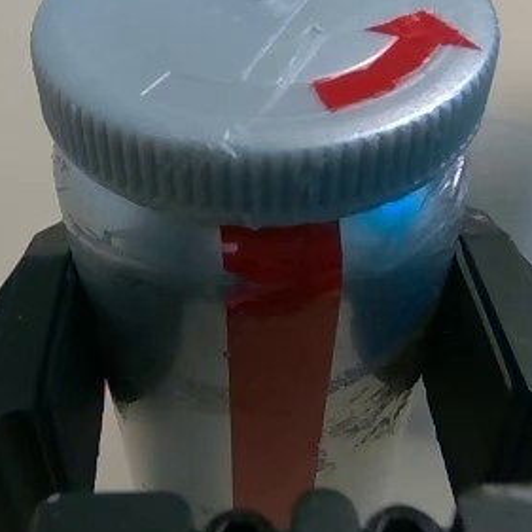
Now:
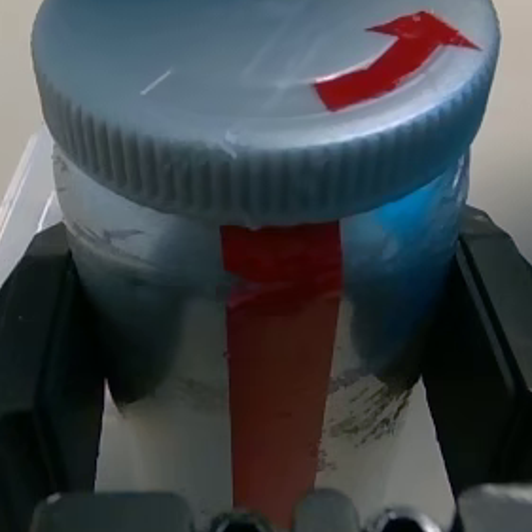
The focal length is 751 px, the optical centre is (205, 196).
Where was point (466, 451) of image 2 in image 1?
on the gripper
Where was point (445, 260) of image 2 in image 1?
on the gripper
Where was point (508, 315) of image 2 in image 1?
on the gripper
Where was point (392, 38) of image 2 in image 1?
on the gripper
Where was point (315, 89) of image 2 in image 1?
moved
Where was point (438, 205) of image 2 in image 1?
on the gripper
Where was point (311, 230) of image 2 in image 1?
on the gripper
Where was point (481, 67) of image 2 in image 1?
on the gripper
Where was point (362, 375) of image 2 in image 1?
on the gripper
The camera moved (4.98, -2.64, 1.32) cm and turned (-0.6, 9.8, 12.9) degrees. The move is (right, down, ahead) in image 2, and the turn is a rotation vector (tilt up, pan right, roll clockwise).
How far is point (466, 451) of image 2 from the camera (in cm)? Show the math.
Same point in image 1: it moves with the camera, so can't triangulate
Estimated depth ≈ 9.2 cm
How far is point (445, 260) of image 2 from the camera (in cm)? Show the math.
Same point in image 1: it moves with the camera, so can't triangulate
Estimated depth ≈ 9.5 cm
